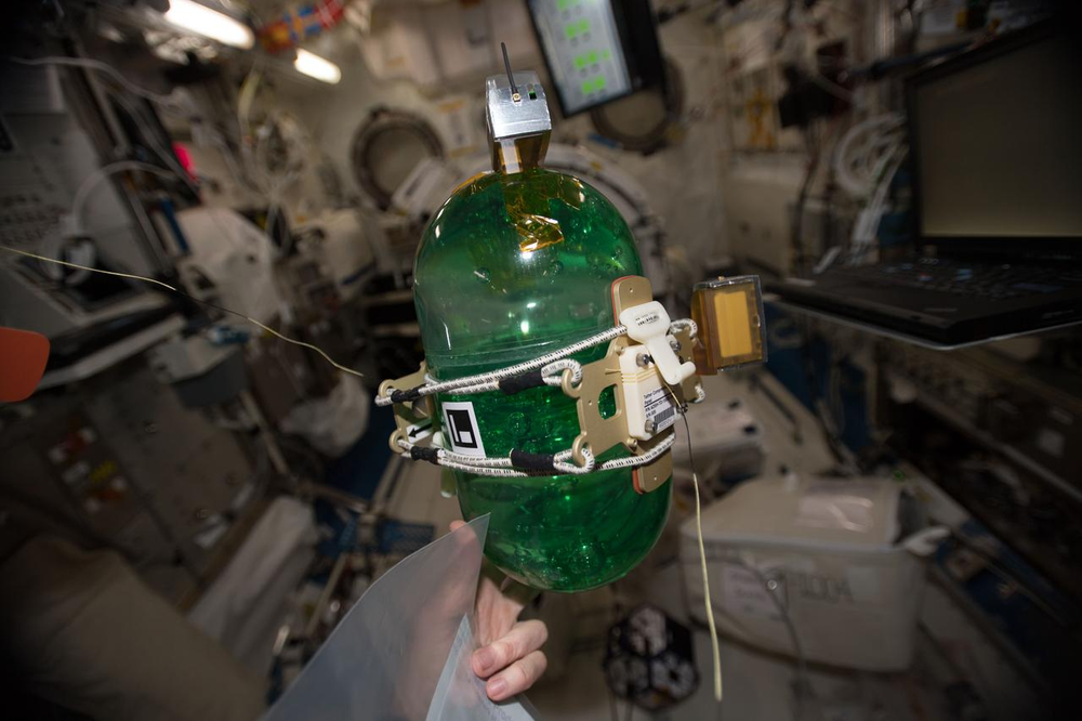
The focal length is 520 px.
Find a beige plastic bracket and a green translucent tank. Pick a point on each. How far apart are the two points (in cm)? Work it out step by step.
Beige plastic bracket: at (612, 376), depth ≈ 37.4 cm
Green translucent tank: at (517, 314), depth ≈ 39.9 cm
Offset across the image ≈ 8.3 cm
Depth offset = 39.9 - 37.4 = 2.5 cm
Total distance = √(offset across the image² + depth offset²) = √(8.3² + 2.5²) = 8.7 cm
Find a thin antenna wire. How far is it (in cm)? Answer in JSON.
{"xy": [702, 550], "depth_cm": 34.3}
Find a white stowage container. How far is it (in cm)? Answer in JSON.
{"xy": [813, 569], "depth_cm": 86.5}
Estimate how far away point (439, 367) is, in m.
0.43
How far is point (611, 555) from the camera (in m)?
0.42
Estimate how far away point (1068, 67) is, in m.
0.62
